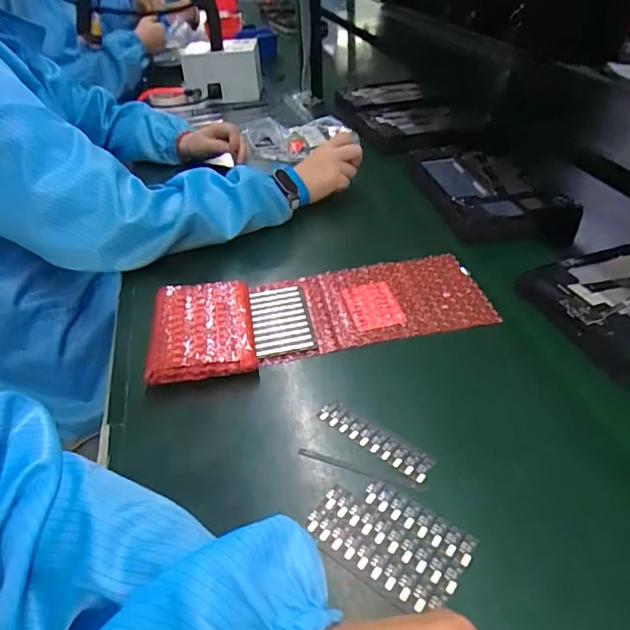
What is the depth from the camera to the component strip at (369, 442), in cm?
38.3
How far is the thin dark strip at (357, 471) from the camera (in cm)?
36.5
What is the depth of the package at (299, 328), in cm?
49.6
